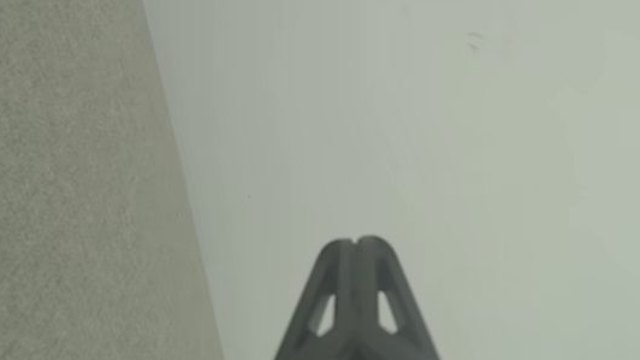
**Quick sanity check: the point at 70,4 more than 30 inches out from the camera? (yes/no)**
no

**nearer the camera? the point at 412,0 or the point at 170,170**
point at 170,170

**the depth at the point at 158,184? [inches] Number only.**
14.5

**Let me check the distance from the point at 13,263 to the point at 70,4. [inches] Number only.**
4.6

